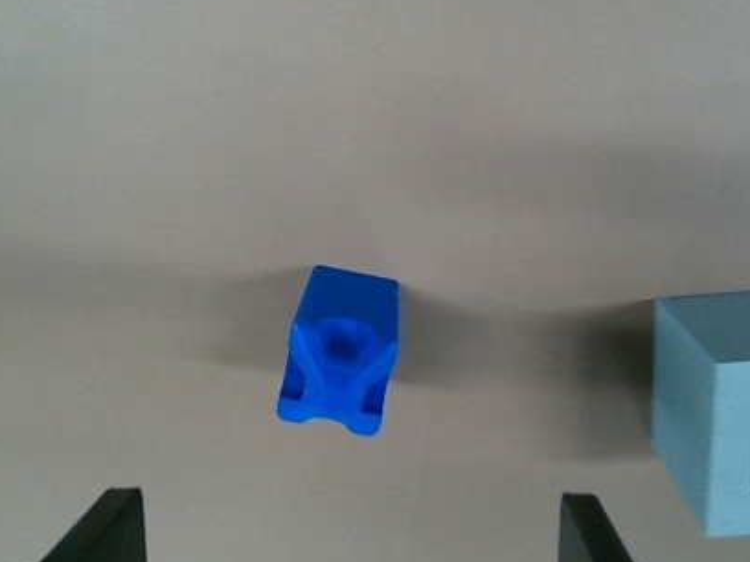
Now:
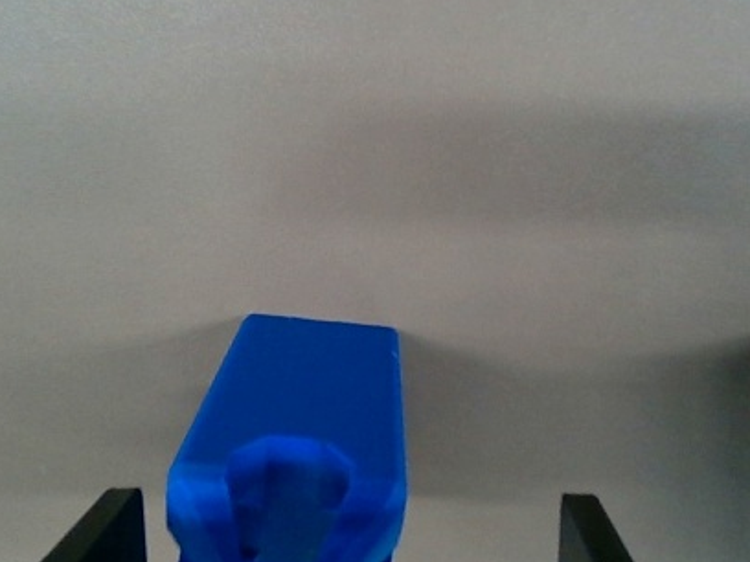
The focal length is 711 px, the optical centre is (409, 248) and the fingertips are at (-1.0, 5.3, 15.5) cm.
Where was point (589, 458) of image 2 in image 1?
[499, 369]
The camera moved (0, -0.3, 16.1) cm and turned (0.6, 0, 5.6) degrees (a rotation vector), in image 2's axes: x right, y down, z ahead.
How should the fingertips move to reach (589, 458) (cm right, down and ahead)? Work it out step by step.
In image 1: (499, 369)
Lens distortion: small
Without the rotation = (499, 369) rotated by (-0.6, 0, -5.6) degrees = (511, 367)
Disparity in y = 367 − 458 = -91 px
Pixels from centre = 367 − 248 = 119 px
Depth = (focal length × move down − pixels from centre × move ahead) / disparity = (711 × (-0.3) − 119 × 16.1) / (-91) = (-213.3 − 1915.9) / (-91) = -2129.2 / (-91) = 23.4 cm
Right of the camera = (x − centre x) × depth / focal length = (589 − 409) × 23.4 / 711 = 5.9 cm
Down from the camera = (y − centre y) × depth / focal length = (458 − 248) × 23.4 / 711 = 6.9 cm
Offset = (right, down, depth) − fingertips = (5.9, 6.9, 23.4) − (-1.0, 5.3, 15.5) = (6.9, 1.6, 7.9) cm
If I closed now, would that point be between the fingertips? no
